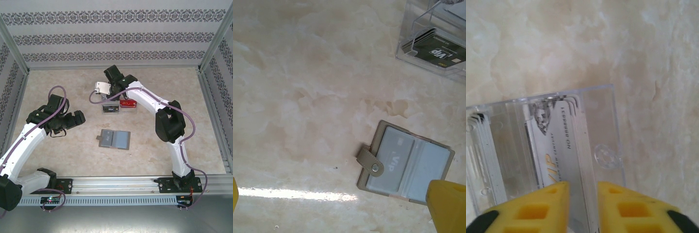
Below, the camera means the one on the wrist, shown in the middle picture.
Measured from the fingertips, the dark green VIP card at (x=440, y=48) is 25.4 cm away.
